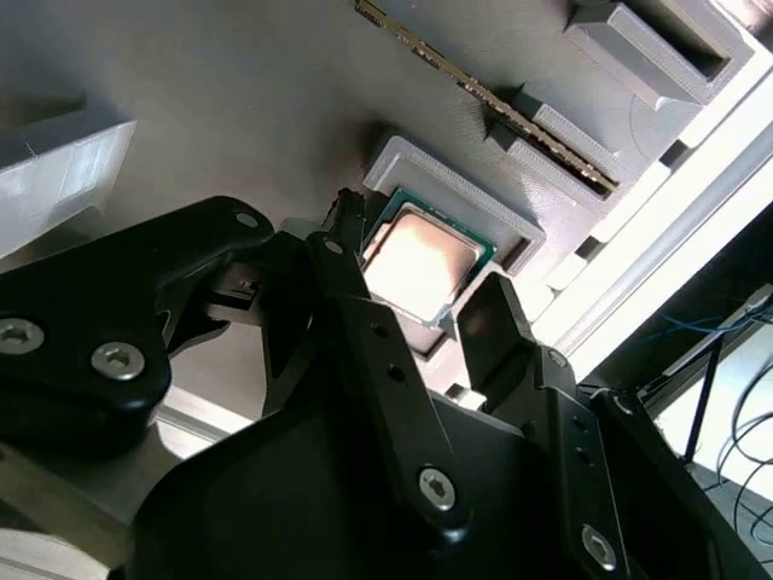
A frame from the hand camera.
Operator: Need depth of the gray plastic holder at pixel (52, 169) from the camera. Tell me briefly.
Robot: Close to 11.9 cm.
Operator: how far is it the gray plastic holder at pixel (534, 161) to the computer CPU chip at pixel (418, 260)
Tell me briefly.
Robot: 4.6 cm or so.
